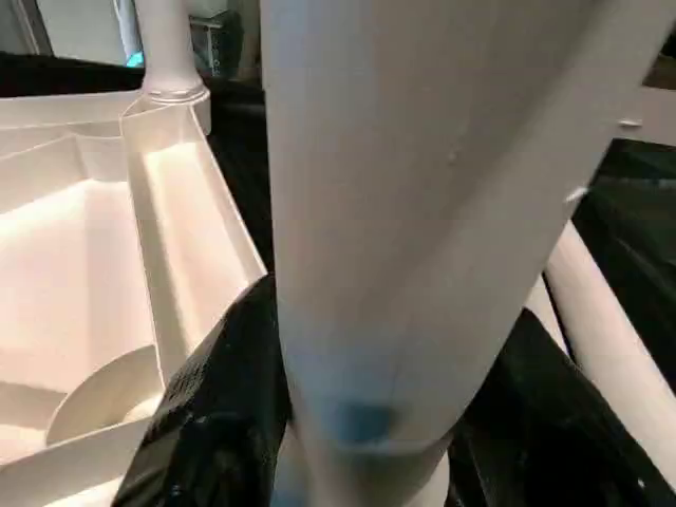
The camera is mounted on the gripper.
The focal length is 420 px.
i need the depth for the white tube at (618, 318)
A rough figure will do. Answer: 19cm
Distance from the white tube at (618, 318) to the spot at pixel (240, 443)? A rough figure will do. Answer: 19cm
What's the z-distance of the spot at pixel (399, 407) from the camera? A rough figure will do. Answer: 7cm
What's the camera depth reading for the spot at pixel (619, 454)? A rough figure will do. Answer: 6cm
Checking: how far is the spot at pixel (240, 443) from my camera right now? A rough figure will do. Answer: 6cm
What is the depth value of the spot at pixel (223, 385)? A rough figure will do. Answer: 7cm
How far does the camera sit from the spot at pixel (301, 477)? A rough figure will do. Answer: 9cm
